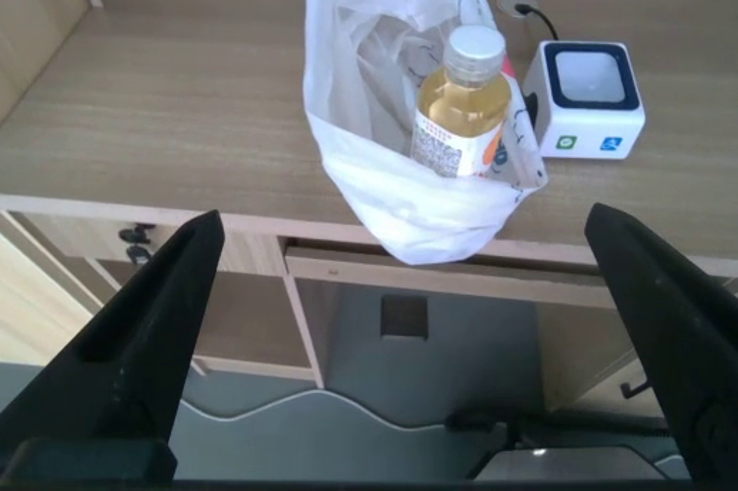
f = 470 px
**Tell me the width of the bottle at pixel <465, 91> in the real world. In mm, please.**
63mm

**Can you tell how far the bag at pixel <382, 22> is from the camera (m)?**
0.562m

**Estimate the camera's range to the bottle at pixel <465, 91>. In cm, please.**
32.0cm

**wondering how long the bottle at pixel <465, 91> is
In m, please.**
0.109m

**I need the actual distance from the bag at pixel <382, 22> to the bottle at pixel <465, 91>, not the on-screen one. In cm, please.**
29.4cm

